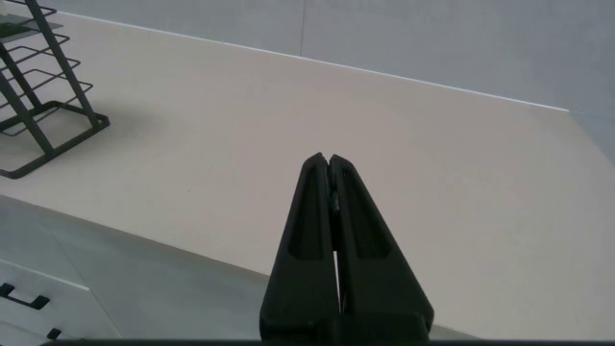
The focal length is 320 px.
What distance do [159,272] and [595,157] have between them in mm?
694

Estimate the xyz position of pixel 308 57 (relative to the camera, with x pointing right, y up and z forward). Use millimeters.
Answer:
(11, 278, 757)

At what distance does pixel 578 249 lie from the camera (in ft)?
1.167

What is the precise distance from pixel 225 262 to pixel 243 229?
4.2 cm

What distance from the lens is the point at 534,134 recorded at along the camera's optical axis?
557 mm

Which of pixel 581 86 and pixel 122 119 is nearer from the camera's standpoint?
pixel 122 119

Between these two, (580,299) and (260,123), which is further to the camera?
(260,123)

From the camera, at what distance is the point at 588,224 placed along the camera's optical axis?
386 mm

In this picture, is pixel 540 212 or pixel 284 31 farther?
pixel 284 31

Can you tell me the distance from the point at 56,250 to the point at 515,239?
58.9cm

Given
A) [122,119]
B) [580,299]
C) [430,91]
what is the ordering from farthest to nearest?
[430,91]
[122,119]
[580,299]

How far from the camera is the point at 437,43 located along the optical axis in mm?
694

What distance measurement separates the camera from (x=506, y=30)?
25.64 inches

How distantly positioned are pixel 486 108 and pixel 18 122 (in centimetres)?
79.1

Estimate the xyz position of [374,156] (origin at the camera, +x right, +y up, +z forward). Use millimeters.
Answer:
(101, 23, 454)

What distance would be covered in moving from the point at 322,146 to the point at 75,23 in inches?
28.49

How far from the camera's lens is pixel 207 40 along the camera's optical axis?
0.762m

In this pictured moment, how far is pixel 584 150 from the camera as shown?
0.531 m

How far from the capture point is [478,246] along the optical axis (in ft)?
1.147

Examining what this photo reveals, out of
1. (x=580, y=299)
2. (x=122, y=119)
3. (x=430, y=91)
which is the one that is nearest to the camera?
(x=580, y=299)

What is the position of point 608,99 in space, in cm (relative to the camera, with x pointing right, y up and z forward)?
(68.6, 16.3, 69.4)

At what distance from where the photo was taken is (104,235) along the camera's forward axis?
0.358 meters

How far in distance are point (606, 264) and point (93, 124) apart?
66.9 centimetres
